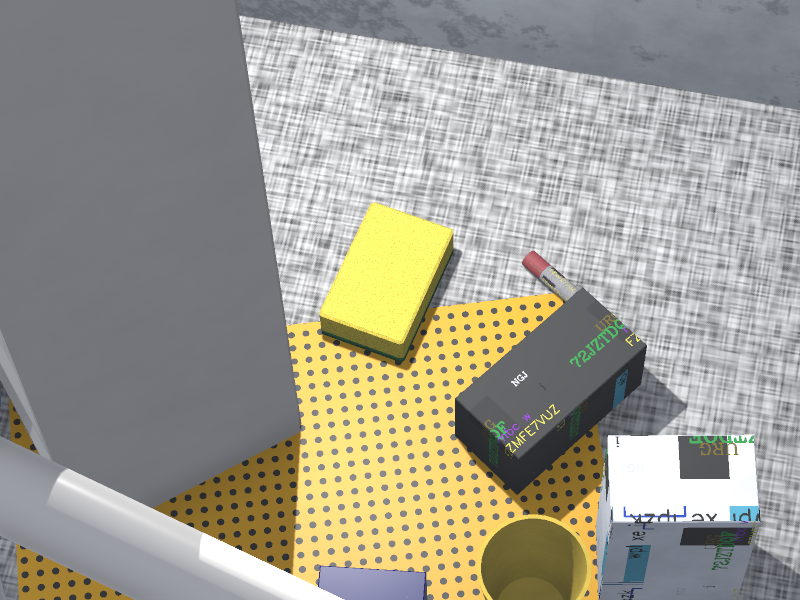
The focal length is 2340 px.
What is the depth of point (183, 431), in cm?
165.5
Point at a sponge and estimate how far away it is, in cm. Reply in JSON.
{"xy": [387, 282], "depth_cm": 177.7}
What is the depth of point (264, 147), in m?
1.875
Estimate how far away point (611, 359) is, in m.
1.705
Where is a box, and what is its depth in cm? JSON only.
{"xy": [549, 390], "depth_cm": 169.5}
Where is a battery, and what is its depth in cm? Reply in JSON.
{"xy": [549, 276], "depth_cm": 179.9}
